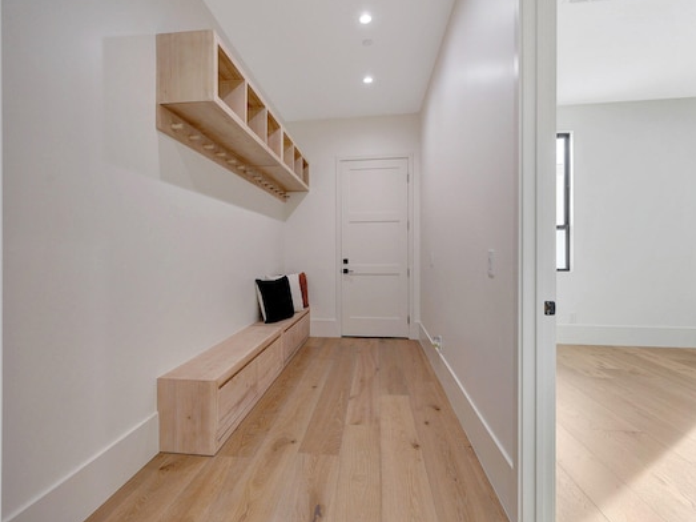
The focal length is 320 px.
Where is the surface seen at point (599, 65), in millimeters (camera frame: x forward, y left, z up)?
(3152, -2318, 1816)

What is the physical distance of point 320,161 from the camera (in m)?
4.20

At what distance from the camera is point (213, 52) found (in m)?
1.64

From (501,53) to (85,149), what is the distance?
1.79m

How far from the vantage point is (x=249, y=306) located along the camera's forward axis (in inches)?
117

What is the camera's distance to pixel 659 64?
315 cm

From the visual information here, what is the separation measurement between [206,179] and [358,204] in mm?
2300

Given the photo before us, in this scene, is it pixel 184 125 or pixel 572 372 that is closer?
pixel 184 125

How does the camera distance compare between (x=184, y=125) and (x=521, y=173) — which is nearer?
(x=521, y=173)

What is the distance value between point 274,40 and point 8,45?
2.10m

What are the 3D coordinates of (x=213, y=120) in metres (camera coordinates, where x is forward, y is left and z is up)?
(1.84, 0.80, 0.82)

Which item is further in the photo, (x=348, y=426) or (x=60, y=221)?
(x=348, y=426)

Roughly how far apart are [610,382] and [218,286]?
3.25 metres

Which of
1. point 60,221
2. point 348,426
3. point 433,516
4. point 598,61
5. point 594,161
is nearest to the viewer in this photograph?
point 60,221

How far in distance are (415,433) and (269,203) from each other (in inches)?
106

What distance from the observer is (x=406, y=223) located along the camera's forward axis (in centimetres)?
417

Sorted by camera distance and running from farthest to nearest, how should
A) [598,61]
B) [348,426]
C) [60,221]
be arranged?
1. [598,61]
2. [348,426]
3. [60,221]

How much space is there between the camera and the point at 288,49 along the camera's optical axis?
2.75 m

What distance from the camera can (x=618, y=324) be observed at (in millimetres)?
3983

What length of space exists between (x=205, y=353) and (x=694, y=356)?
4.79 m

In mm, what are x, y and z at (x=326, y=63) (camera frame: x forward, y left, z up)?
(2967, 213, 1828)

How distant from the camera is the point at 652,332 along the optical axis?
3.94m

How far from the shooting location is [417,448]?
5.90 ft
